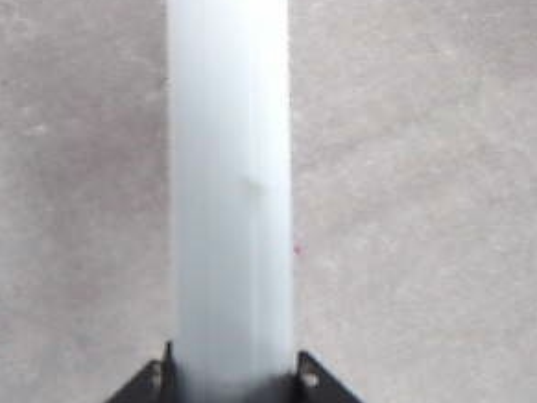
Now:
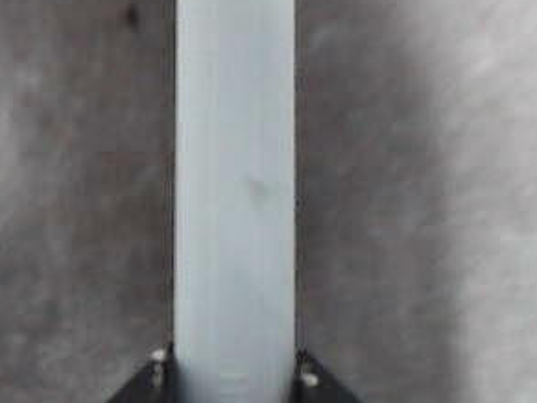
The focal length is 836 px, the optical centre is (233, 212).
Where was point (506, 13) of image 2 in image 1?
out of view
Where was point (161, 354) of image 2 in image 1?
on the gripper
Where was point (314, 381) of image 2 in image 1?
on the gripper
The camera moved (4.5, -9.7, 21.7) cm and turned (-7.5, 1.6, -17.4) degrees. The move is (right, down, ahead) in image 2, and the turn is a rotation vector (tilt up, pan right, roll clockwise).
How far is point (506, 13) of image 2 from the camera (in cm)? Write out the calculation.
In image 1: out of view, so can't triangulate
Estimated depth ≈ 16.1 cm
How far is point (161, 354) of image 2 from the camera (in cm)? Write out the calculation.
In image 1: it moves with the camera, so can't triangulate
Estimated depth ≈ 13.2 cm
